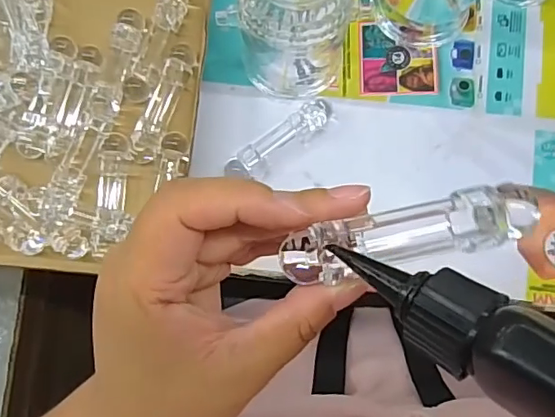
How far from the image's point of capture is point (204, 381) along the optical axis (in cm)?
18.3

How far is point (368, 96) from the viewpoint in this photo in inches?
16.58

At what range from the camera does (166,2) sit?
0.418 m

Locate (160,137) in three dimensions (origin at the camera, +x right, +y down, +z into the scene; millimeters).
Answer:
(-89, -54, 408)

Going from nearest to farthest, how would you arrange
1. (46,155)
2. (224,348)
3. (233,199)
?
(233,199) → (224,348) → (46,155)

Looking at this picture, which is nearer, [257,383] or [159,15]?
[257,383]

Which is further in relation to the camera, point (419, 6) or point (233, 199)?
point (419, 6)

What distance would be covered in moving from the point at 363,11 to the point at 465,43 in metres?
0.086

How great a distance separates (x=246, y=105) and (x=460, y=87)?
172mm

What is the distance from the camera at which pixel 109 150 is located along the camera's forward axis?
1.325 ft

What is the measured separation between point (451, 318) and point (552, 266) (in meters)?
0.302

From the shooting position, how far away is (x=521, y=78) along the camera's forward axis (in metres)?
0.416

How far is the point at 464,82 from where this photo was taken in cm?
41.9

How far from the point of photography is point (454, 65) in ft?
1.385

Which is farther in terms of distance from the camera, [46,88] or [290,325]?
[46,88]

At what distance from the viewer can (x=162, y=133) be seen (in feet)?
1.344

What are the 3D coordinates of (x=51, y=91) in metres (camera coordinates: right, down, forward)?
(-0.172, -0.089, 0.410)

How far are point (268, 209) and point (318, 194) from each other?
23 mm

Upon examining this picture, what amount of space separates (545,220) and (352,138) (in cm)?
16.1

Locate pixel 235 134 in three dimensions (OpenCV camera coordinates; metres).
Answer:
(-0.034, -0.059, 0.425)

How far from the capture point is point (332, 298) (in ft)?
0.606

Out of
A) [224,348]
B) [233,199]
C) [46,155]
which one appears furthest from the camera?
[46,155]

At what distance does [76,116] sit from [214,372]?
0.957 ft
